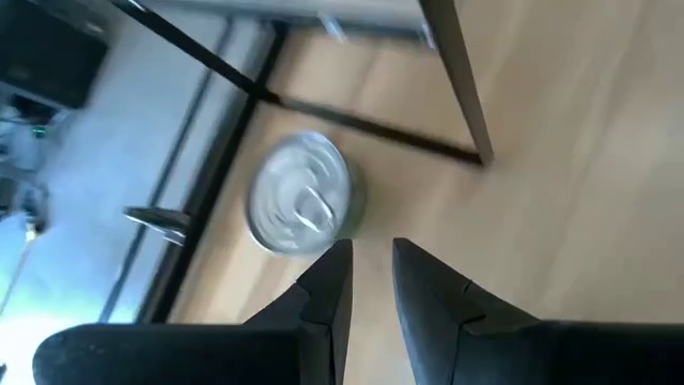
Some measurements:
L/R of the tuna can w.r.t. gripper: left
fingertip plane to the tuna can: 12.3 centimetres
